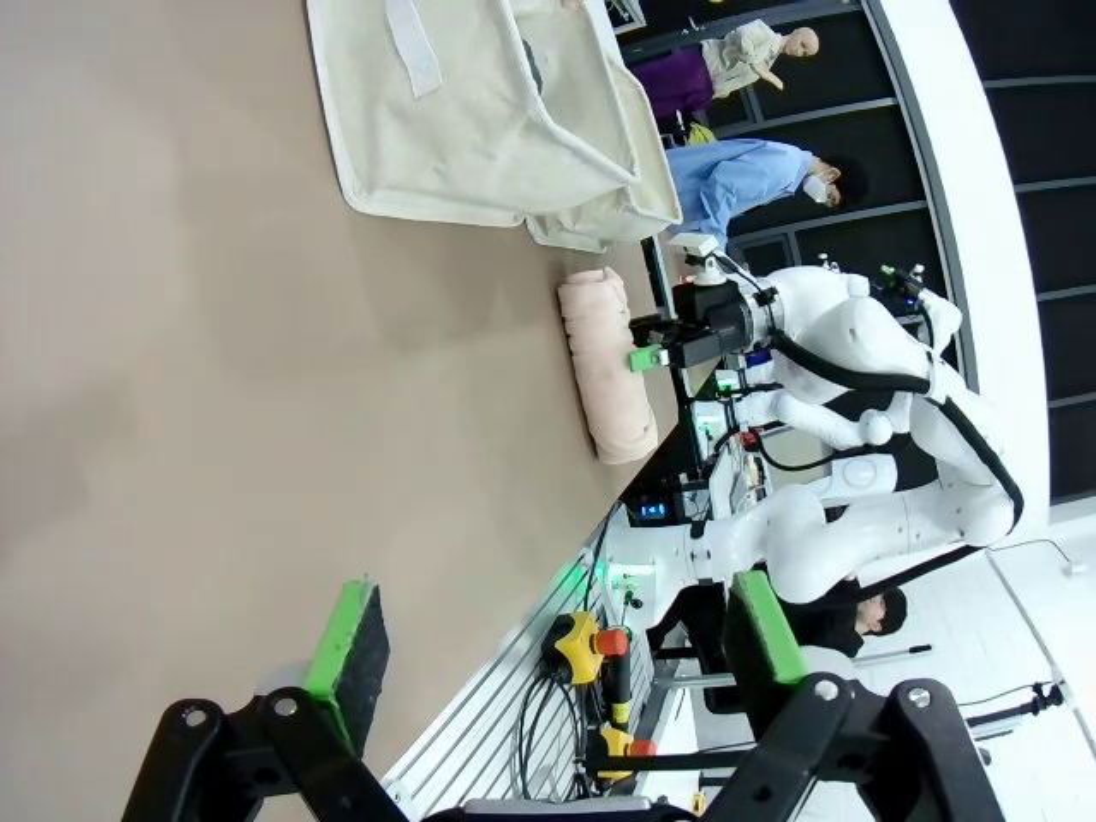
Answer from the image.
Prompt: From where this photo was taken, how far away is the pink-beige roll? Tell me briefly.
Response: From where the picture was taken, the pink-beige roll is about 665 millimetres away.

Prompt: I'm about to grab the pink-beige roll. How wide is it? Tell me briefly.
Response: The real width of the pink-beige roll is roughly 61 millimetres.

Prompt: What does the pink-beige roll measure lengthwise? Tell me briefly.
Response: Measured along its longest side, the pink-beige roll is about 215 millimetres.

